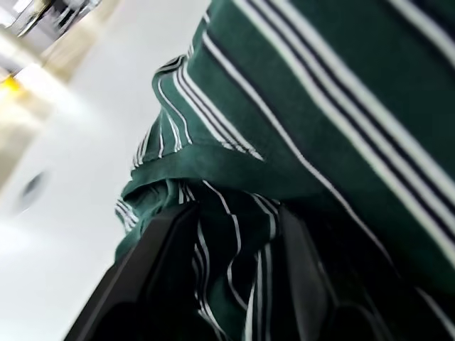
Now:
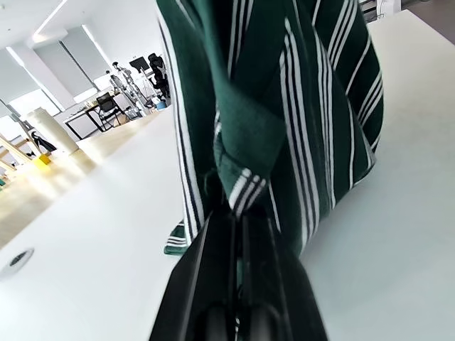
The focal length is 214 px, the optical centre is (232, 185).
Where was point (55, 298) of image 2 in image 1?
[93, 226]
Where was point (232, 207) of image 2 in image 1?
moved
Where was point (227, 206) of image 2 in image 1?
moved
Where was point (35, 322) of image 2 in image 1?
[80, 255]
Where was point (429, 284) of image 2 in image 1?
out of view
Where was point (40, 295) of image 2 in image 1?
[73, 227]
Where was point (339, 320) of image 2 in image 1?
out of view
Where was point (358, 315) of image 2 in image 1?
out of view
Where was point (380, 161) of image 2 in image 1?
out of view
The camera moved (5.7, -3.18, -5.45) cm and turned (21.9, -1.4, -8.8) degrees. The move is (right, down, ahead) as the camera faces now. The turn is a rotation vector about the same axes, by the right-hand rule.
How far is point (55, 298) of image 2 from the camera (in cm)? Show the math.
In image 1: (93, 226)
Lens distortion: small
Corrected for the turn = (93, 226) rotated by (-21.9, 1.4, 8.8) degrees = (70, 294)
Shift in x = 70 - 55 = 15 px
Pixels from centre = 70 - 232 = -162 px
Depth = (focal length * move right - pixels from centre * move ahead) / shift = (214 * 5.7 - (-162) * (-5.45)) / 15 = (1219.8 - 882.9) / 15 = 336.9 / 15 = 22.5 cm
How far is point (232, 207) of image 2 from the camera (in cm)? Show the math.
In image 1: it moved, so can't triangulate
Depth ≈ 8.0 cm
